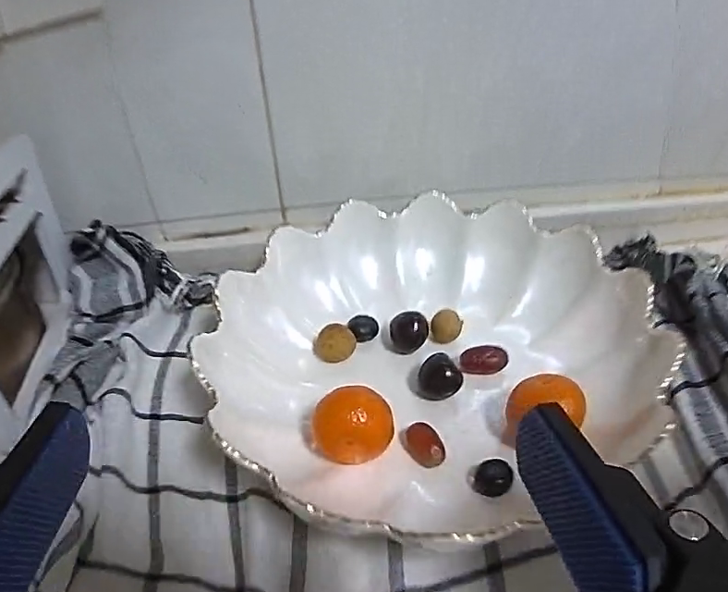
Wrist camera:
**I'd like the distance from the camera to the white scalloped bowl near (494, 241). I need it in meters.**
~0.426 meters.

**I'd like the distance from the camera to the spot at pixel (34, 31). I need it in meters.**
~0.336 meters.

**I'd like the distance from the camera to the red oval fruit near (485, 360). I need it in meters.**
~0.364 meters.

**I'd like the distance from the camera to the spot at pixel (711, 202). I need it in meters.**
~0.464 meters.

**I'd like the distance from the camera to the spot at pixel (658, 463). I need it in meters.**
~0.300 meters.

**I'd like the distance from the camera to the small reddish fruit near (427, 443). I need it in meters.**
~0.319 meters.

